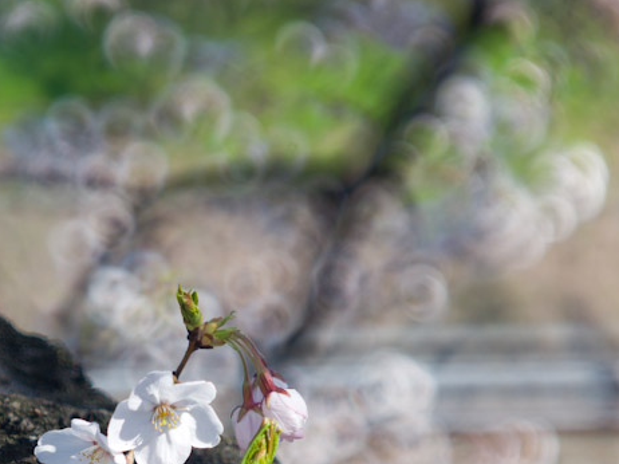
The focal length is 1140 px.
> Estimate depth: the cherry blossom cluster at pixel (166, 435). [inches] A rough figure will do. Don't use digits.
Fourteen inches
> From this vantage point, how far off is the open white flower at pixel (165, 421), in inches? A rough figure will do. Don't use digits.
Fourteen inches
